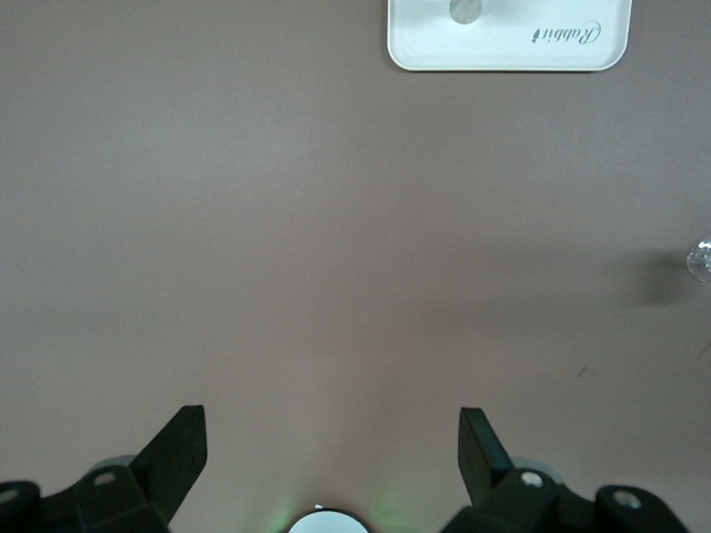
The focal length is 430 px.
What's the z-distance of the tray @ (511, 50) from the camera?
I'd say 562 millimeters.

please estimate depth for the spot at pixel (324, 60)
I'd estimate 574 millimeters.

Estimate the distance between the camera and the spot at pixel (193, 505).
I'd estimate 705 millimeters.

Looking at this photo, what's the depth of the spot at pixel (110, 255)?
Somewhere near 630 millimeters.

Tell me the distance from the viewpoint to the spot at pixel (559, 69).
Its depth is about 565 millimeters.

